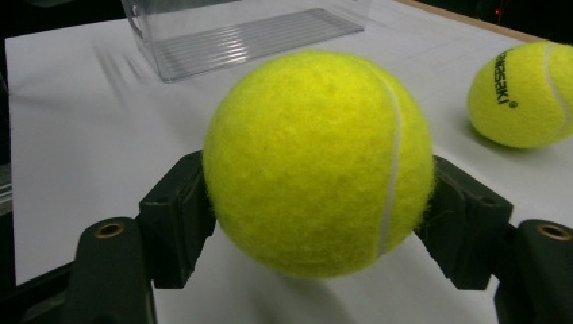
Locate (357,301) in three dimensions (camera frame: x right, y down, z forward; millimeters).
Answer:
(31, 60, 126)

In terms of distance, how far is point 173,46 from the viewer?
0.251 m

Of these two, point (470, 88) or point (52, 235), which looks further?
point (470, 88)

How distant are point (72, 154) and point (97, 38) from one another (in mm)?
200

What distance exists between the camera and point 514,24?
4.613 feet

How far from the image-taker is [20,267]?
13.3cm

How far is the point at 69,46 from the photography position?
304 millimetres

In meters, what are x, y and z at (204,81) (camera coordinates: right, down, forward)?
(-0.072, -0.071, 0.260)

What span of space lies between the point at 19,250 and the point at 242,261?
107 millimetres

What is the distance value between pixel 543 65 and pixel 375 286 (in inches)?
6.05

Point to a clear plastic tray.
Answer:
(250, 34)

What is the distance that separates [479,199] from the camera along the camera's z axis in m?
0.068

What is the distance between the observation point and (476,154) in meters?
0.197

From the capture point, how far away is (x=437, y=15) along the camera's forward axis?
409mm

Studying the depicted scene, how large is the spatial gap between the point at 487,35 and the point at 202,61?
1.116ft

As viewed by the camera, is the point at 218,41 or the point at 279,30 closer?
the point at 218,41

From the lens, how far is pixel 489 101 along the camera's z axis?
0.180 m

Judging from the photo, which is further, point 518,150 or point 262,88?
point 518,150

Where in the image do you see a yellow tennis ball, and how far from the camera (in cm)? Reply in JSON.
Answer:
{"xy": [318, 155], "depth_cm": 5.3}
